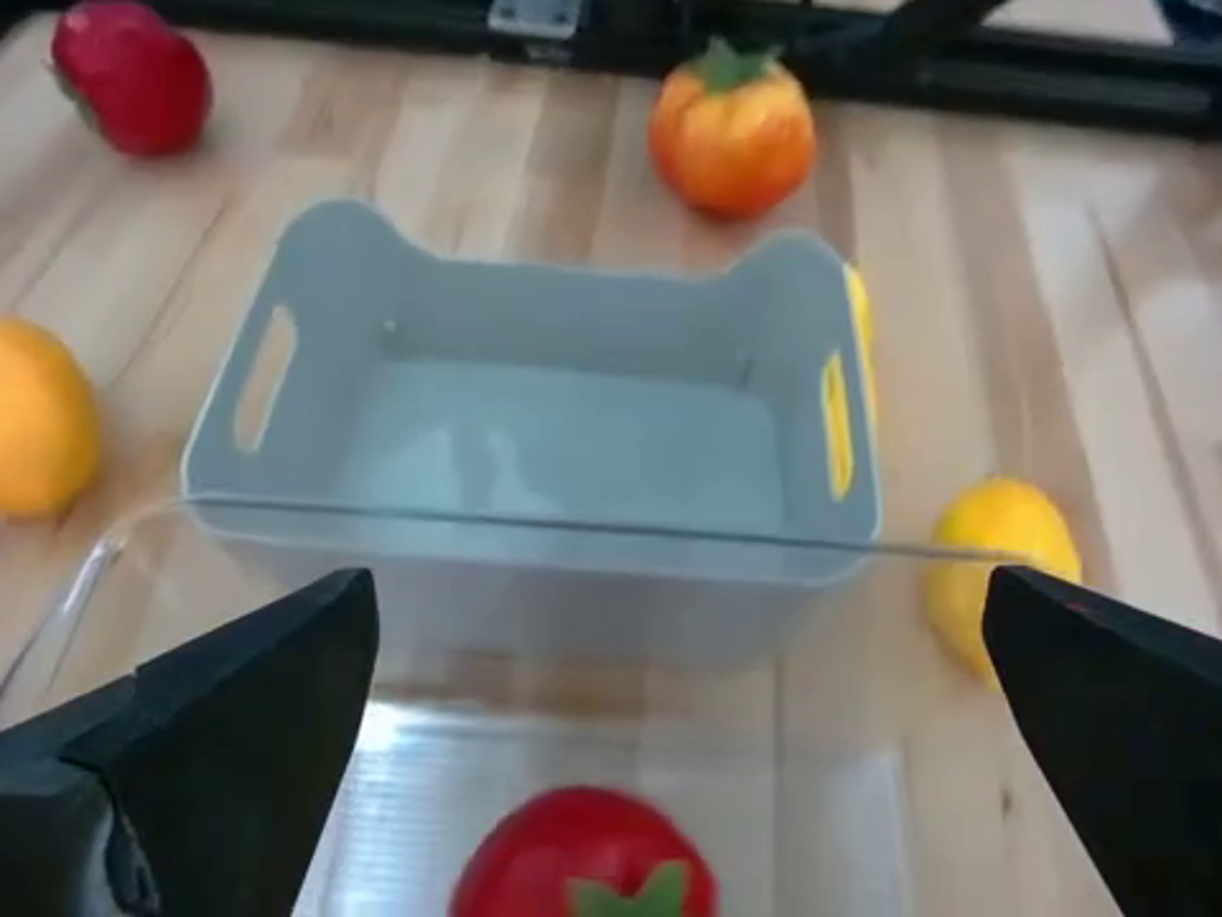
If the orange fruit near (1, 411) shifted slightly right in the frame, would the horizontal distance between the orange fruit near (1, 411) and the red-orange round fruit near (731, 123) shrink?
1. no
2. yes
2
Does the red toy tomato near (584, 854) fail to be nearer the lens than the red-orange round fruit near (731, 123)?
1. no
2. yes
1
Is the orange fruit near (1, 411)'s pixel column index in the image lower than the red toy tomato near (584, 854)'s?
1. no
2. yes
2
